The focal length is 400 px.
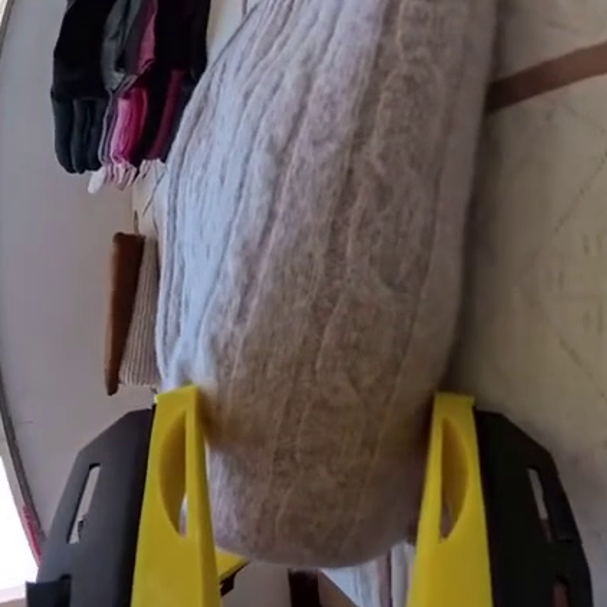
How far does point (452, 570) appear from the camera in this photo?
0.191 ft

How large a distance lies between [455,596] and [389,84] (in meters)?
0.11

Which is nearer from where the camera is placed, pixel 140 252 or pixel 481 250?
pixel 481 250

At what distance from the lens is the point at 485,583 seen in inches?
2.17

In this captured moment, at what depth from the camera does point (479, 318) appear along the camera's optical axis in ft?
0.39

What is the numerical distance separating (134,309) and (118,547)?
821 millimetres

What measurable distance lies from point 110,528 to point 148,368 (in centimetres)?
81.3

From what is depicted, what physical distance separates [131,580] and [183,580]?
0.01 metres

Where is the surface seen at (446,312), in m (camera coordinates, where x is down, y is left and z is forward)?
(0.001, -0.037, 0.104)

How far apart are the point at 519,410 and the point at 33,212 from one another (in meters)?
1.36

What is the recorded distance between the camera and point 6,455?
1005mm

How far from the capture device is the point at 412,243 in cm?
10.0

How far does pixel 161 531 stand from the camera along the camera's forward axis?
0.221ft

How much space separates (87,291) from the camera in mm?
1152

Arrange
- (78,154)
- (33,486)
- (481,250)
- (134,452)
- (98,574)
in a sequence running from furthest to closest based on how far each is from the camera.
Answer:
(33,486), (78,154), (481,250), (134,452), (98,574)

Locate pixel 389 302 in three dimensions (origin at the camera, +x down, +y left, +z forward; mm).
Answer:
(-1, -21, 100)

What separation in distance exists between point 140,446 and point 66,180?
52.05 inches

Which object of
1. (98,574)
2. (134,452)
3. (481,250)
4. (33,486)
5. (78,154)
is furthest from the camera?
(33,486)

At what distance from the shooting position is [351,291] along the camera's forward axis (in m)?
0.10

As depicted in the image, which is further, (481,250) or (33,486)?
(33,486)

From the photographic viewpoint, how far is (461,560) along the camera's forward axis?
2.36 inches

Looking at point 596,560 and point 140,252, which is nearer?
point 596,560

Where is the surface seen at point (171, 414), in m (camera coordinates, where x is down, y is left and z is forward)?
(0.027, 0.035, 0.099)
